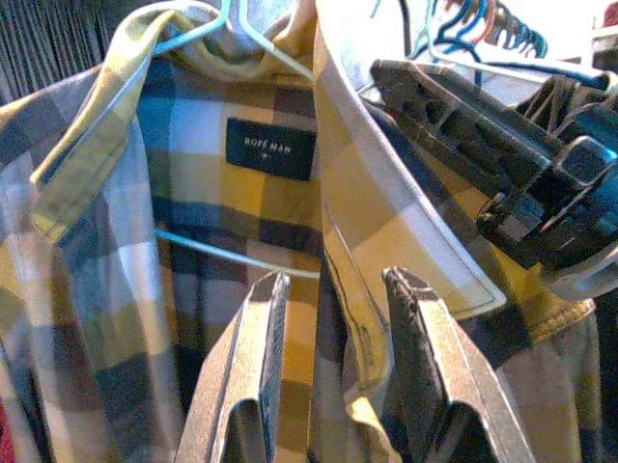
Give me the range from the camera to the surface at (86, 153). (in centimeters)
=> 22.2 cm
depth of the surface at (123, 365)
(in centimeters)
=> 26.3 cm
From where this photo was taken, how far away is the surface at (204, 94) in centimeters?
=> 25.9 cm
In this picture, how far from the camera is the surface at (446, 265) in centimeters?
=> 14.4 cm
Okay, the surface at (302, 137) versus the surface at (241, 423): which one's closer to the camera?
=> the surface at (241, 423)
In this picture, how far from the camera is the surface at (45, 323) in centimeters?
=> 26.0 cm
